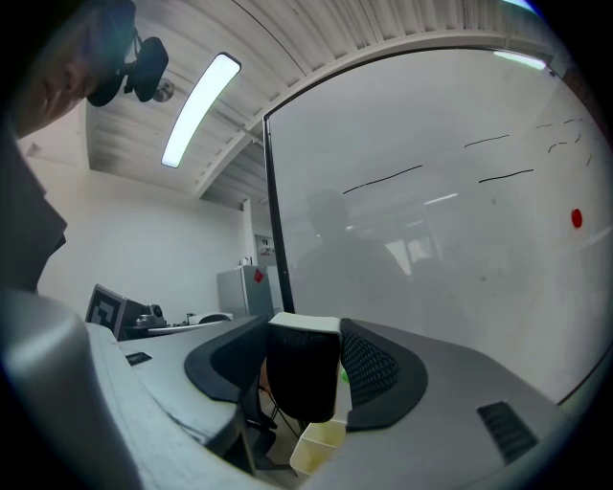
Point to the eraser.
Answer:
[304,374]

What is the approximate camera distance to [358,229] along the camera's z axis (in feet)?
0.655

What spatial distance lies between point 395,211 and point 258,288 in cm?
216.3

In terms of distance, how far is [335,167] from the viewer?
22.9cm

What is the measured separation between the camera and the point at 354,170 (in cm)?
21.2

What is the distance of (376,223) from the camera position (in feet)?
0.617

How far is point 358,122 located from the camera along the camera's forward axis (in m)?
0.217

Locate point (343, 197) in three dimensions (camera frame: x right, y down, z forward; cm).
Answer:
(5.9, -7.3, 21.7)

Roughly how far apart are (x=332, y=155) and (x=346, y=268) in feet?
0.648

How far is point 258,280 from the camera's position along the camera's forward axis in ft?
6.840

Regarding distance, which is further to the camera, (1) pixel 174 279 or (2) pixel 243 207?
(2) pixel 243 207

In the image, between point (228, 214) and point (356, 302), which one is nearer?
point (356, 302)

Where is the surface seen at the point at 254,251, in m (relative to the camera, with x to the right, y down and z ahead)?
(-1.005, 0.137, 2.746)

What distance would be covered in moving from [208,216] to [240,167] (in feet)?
3.413

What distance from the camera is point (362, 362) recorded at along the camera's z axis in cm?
6.6

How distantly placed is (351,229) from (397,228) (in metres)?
0.063

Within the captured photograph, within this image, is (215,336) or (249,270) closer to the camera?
(215,336)

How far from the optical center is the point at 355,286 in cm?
19.1
